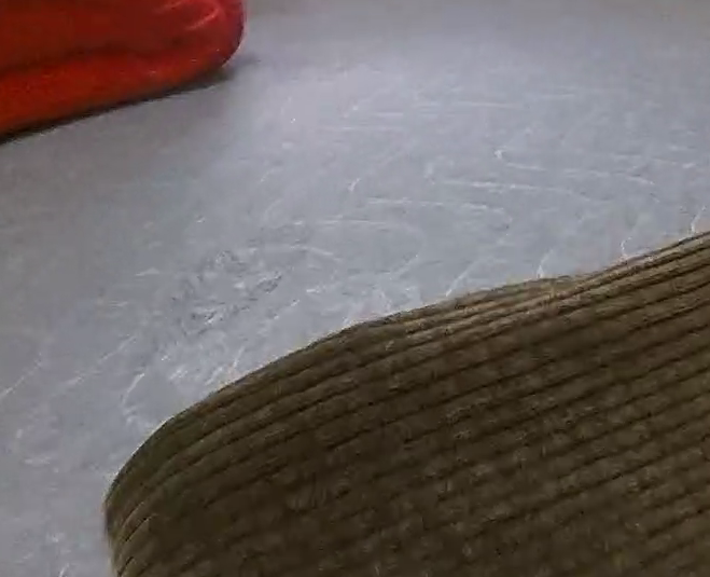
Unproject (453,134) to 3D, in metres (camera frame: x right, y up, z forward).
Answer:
(0.074, 0.123, 0.631)

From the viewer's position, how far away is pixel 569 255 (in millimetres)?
463

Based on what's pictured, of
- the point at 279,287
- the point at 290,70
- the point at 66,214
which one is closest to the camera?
the point at 279,287

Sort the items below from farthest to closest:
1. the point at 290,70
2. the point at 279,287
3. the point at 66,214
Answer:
the point at 290,70 → the point at 66,214 → the point at 279,287

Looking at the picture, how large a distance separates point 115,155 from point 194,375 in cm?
34.5

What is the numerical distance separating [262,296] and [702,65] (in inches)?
22.84

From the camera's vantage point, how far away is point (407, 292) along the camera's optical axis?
0.441m

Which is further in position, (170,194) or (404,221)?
(170,194)

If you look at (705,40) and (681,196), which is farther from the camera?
(705,40)

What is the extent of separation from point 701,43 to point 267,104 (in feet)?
1.648

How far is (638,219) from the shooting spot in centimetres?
49.7

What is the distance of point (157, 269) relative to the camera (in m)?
0.497

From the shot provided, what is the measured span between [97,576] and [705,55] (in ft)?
2.625

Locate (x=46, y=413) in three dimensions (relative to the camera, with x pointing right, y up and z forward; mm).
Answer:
(-155, -56, 382)

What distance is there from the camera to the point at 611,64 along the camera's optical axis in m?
0.778

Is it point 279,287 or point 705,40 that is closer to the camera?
point 279,287

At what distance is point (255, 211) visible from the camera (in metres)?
0.546

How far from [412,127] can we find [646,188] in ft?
0.663

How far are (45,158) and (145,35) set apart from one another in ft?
0.522

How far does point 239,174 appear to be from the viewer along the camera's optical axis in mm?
604

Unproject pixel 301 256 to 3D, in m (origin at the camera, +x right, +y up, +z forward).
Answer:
(-0.032, 0.020, 0.487)

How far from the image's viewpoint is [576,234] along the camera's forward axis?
19.00 inches

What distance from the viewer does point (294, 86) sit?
0.772 m
